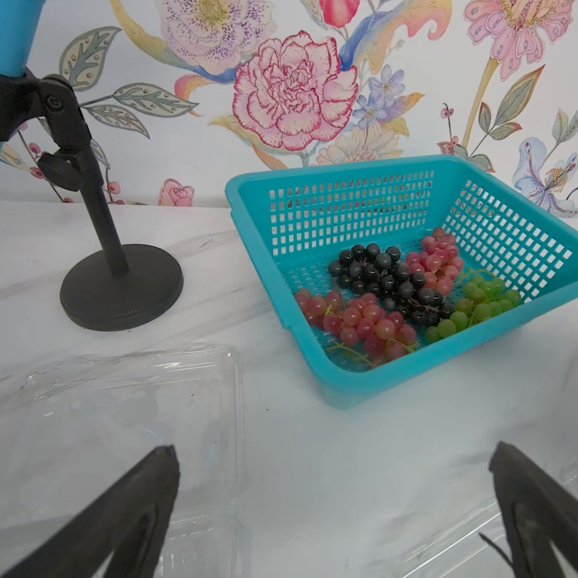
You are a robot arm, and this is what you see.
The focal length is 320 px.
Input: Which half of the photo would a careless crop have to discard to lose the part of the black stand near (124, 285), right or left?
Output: Left
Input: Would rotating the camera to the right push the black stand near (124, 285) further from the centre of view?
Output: Yes
